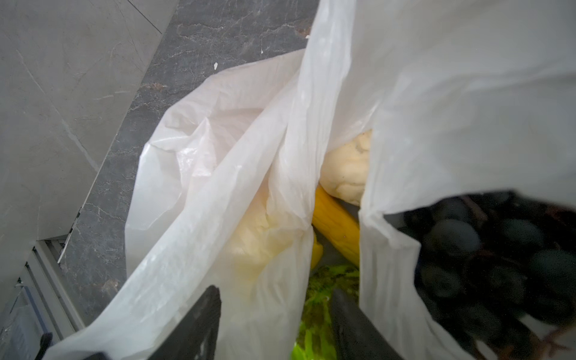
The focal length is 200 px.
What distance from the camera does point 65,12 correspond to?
0.307m

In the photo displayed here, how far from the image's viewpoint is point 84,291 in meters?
0.302

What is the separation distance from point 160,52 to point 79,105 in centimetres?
17.5

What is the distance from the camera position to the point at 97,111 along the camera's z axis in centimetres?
38.3

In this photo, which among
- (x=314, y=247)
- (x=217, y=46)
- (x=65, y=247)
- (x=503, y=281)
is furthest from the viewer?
(x=65, y=247)

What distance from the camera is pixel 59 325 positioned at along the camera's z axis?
0.308 metres

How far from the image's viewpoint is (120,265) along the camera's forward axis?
0.281 metres

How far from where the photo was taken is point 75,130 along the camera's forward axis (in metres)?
0.367

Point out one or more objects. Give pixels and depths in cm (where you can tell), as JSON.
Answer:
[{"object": "green plastic fruit", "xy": [321, 289]}, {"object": "yellow banana", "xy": [337, 224], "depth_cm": 15.3}, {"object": "beige lumpy fruit", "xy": [345, 168], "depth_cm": 14.5}]

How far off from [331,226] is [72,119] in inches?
18.57

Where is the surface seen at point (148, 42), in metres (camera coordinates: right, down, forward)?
(-0.258, -0.259, 0.407)

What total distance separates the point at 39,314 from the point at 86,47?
424 mm

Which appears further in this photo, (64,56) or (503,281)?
(64,56)

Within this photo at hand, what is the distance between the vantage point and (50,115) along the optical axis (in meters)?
0.334

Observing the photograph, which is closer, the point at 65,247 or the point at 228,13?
the point at 228,13

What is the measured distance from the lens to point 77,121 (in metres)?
0.366

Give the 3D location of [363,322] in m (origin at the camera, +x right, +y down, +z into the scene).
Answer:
(0.030, 0.046, 0.069)

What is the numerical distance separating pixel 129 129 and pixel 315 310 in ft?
1.216
